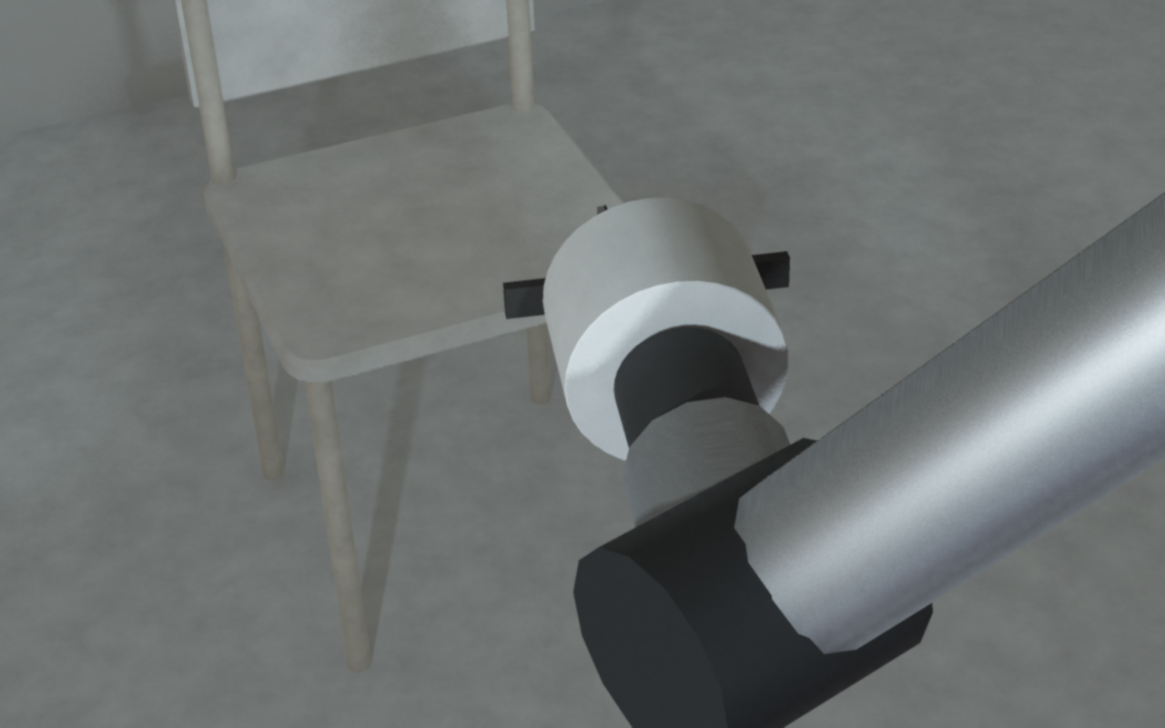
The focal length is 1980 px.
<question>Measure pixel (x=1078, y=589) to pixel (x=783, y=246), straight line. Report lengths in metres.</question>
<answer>0.81m</answer>
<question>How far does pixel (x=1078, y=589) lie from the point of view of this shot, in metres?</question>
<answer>2.40m</answer>
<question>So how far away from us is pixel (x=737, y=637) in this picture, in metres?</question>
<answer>0.59m</answer>
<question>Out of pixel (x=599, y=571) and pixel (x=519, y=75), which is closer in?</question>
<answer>Pixel (x=599, y=571)</answer>
